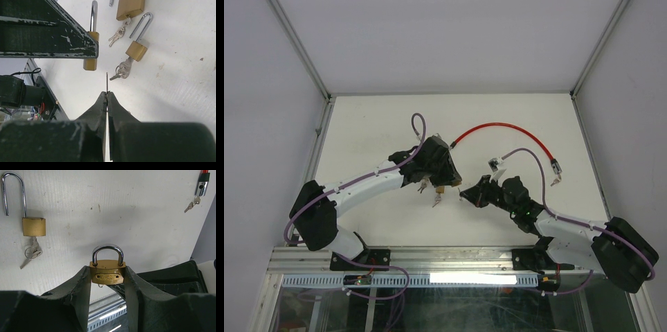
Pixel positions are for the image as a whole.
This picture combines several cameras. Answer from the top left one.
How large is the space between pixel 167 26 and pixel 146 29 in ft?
0.123

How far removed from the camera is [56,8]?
100 millimetres

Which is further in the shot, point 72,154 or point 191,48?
point 191,48

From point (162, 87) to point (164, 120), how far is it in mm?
46

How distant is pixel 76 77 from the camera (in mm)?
372

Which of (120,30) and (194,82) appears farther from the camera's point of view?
(120,30)

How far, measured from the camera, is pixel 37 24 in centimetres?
9.9

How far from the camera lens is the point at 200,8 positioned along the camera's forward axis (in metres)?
0.195

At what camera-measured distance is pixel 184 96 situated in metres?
0.188

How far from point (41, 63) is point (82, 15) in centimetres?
26.1

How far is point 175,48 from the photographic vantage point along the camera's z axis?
208 millimetres

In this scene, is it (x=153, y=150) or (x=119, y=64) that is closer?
(x=153, y=150)

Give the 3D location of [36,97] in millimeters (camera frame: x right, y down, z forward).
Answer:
(-216, 50, 450)

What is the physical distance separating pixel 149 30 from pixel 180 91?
0.115m

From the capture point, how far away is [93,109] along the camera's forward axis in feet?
0.319

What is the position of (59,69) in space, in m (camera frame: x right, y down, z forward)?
(-0.144, -0.036, 0.447)

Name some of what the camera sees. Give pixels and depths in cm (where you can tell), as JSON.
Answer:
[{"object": "long open shackle", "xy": [150, 20], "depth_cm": 24.8}, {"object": "thin silver key", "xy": [107, 82]}]

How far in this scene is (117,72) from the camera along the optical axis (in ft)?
0.905
